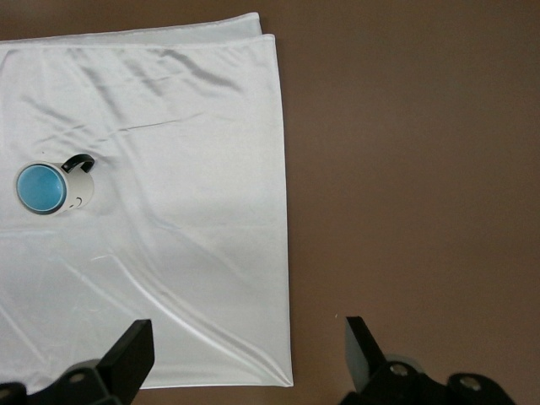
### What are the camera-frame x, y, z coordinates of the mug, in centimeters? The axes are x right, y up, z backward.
(-36.9, 2.4, -53.6)

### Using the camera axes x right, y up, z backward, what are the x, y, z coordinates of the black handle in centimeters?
(-33.8, 7.9, -59.4)

